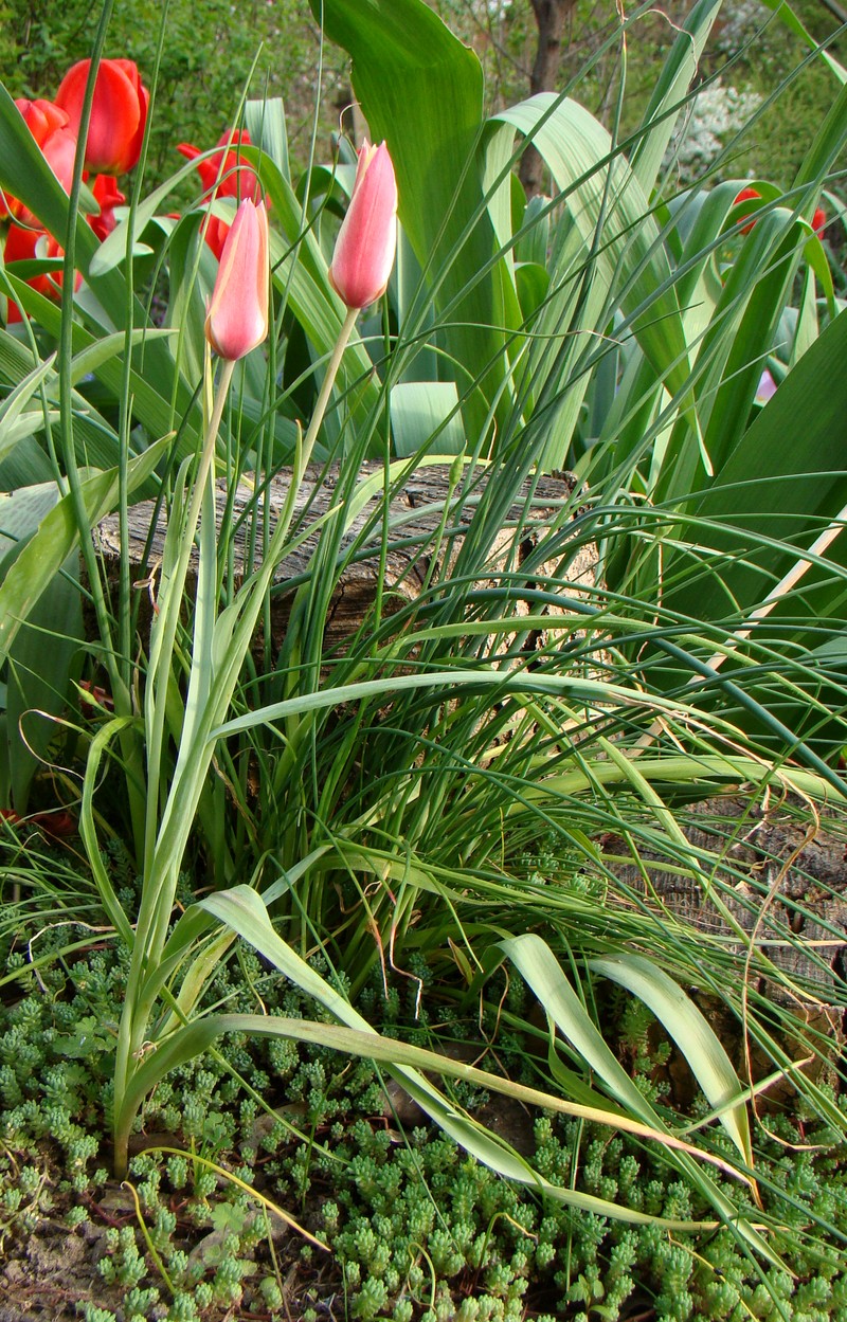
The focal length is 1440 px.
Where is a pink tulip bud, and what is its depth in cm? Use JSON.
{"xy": [366, 232], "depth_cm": 39.7}
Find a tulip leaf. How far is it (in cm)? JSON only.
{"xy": [686, 1039], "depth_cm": 45.5}
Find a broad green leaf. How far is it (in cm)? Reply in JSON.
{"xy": [349, 1040], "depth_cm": 39.2}
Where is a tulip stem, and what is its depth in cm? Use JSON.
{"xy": [170, 616], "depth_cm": 44.0}
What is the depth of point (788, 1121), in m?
0.562
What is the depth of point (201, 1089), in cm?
49.9
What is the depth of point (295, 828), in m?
0.539
